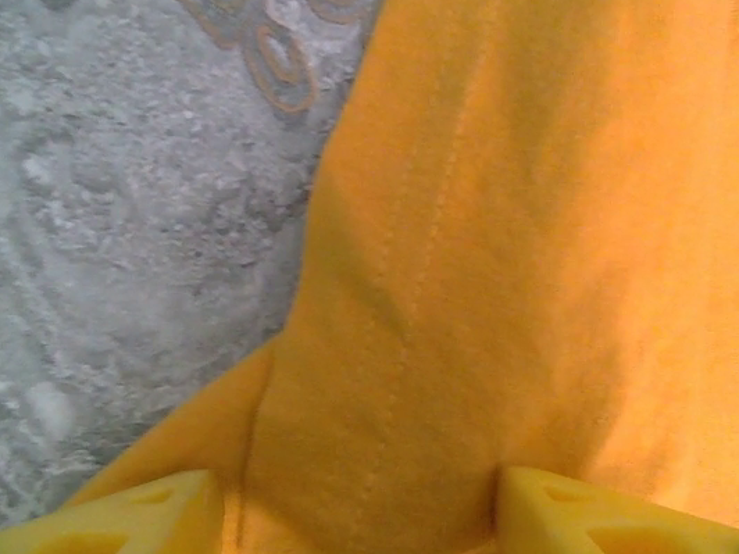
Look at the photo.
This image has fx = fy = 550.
true distance the point at x=439, y=124 to the point at x=17, y=49 ... 73 millimeters
the point at x=357, y=175 to the point at x=584, y=49 dist ... 49 millimeters
the point at x=584, y=49 depth ... 105 millimeters
the point at x=18, y=494 depth value ... 92 millimeters
camera range to the point at x=357, y=175 ... 99 millimeters
the point at x=618, y=397 vs the point at x=17, y=49 nearer camera ... the point at x=17, y=49
